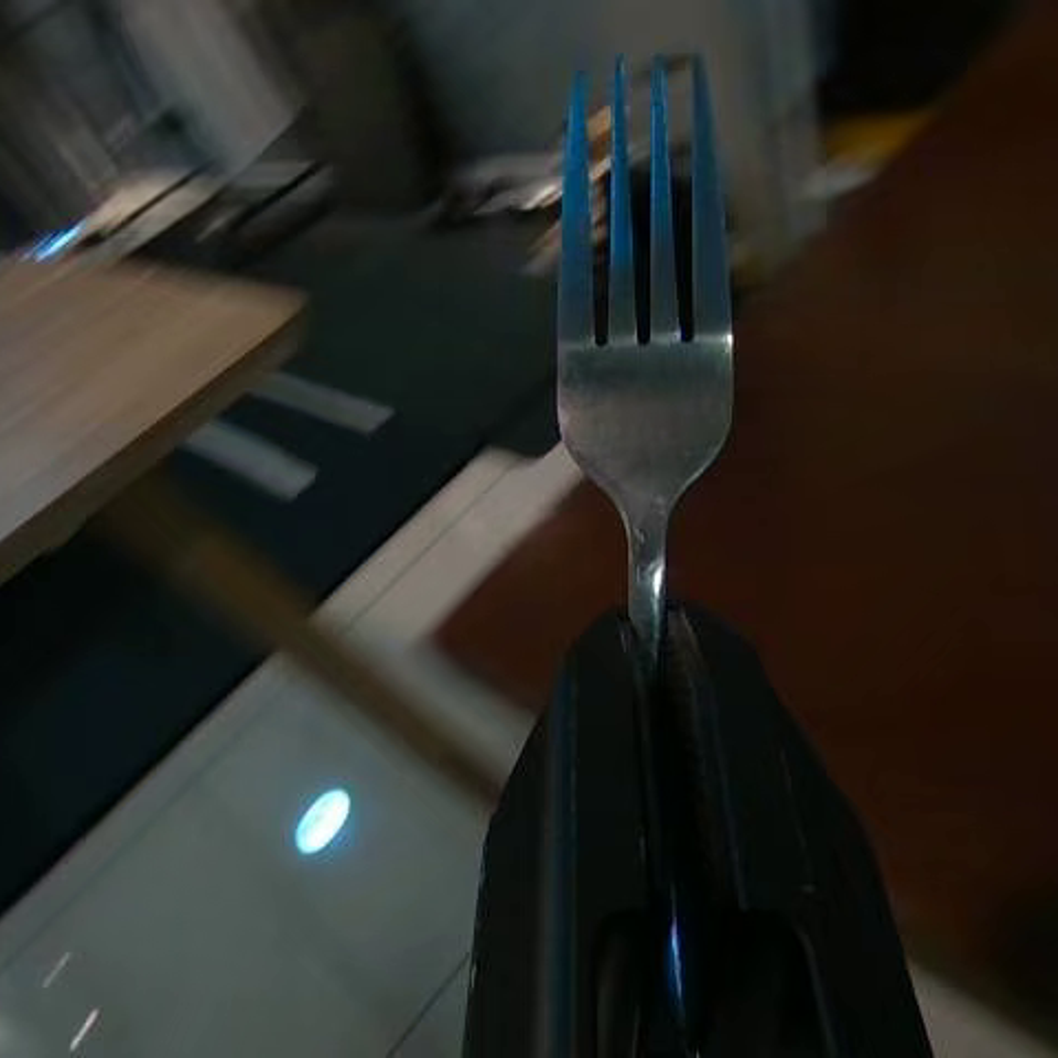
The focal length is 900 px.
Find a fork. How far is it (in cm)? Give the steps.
Location: (644, 406)
Opposite edges: (558, 370), (730, 370)
Size in the image = 730 - 558 = 172 px
True size ≈ 2.3 cm
Distance = focal length · true size / size in the image = 900 · 2.3 / 172 = 12.0 cm
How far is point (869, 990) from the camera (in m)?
0.063
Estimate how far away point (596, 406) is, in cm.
12.1
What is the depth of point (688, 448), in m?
0.115
